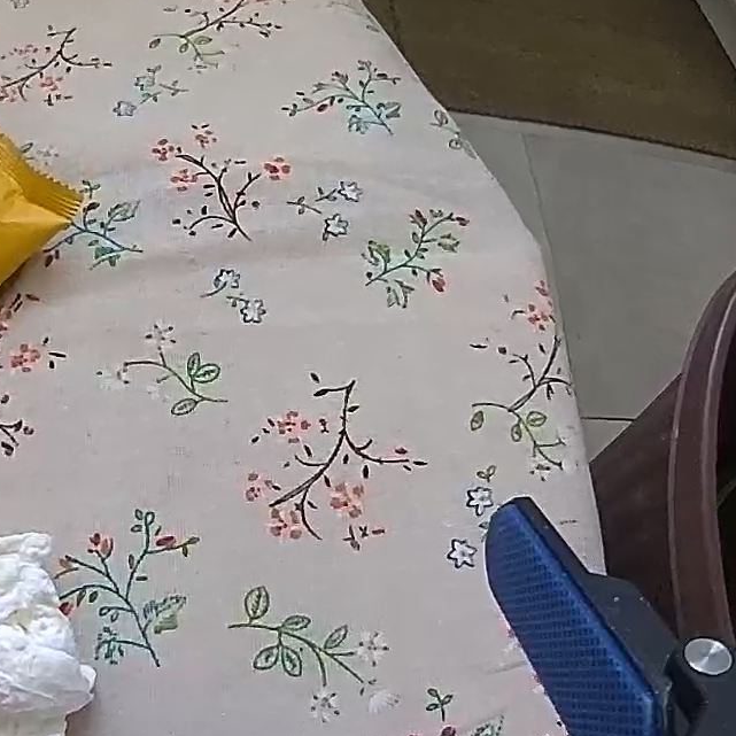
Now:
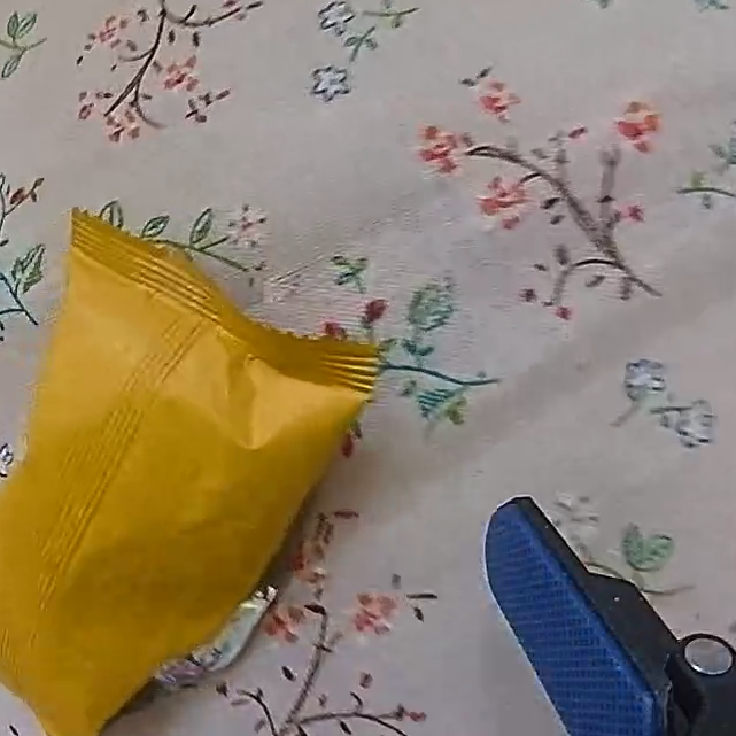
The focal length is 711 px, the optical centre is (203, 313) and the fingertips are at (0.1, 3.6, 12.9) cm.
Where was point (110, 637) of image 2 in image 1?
out of view
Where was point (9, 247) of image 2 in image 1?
out of view
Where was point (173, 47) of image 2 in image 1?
[55, 69]
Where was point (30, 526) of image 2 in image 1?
out of view
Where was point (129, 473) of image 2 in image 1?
out of view
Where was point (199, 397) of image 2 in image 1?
out of view
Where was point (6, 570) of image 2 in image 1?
out of view
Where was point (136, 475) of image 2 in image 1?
out of view
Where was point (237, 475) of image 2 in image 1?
out of view
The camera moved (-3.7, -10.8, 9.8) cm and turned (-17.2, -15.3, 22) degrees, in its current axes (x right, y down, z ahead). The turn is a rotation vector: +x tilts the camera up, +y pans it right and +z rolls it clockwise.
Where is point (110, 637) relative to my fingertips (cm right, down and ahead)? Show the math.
In image 1: out of view, so can't triangulate
Depth ≈ 13.8 cm
Right of the camera ≈ -2.0 cm
Down from the camera ≈ 6.9 cm
From the fingertips = (right, down, depth) - fingertips = (-2.0, 6.9, 13.8) - (0.1, 3.6, 12.9) = (-2.1, 3.3, 0.9) cm
Is that point where the fingertips would close? no
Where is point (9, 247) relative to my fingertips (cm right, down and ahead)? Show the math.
In image 1: out of view, so can't triangulate
Depth ≈ 18.6 cm
Right of the camera = (x - centre x) * depth / focal length = (9 - 203) * 18.6 / 711 = -5.1 cm
Down from the camera = (y - centre y) * depth / focal length = (247 - 313) * 18.6 / 711 = -1.7 cm
From the fingertips = (right, down, depth) - fingertips = (-5.1, -1.7, 18.6) - (0.1, 3.6, 12.9) = (-5.2, -5.3, 5.7) cm
Is that point where the fingertips would close? no
